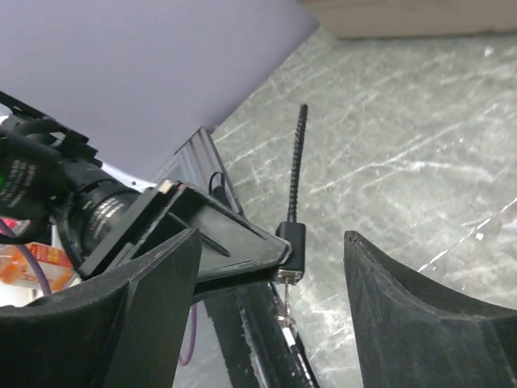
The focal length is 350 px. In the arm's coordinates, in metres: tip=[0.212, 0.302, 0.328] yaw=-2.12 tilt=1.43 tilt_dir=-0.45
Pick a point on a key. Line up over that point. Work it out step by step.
Key: pixel (292, 246)
Where the gripper would land: (444, 332)
Gap right in the picture ≈ -0.026 m
Gap up in the picture ≈ 0.019 m
Picture right, in the arm's axes = (cos(yaw), sin(yaw)) = (cos(-2.12), sin(-2.12)) = (-0.522, -0.853)
Picture up, in the arm's axes = (-sin(yaw), cos(yaw)) = (0.853, -0.522)
Move = gap right × picture right + gap up × picture up = -0.026 × (-0.522, -0.853) + 0.019 × (0.853, -0.522) = (0.030, 0.012) m
Goal = tip + move = (0.212, 0.302) + (0.030, 0.012) = (0.242, 0.314) m
Length of the move = √(0.030² + 0.012²) = 0.032 m
Already lined up (within 0.02 m)? 0.032 ≥ 0.02, so no
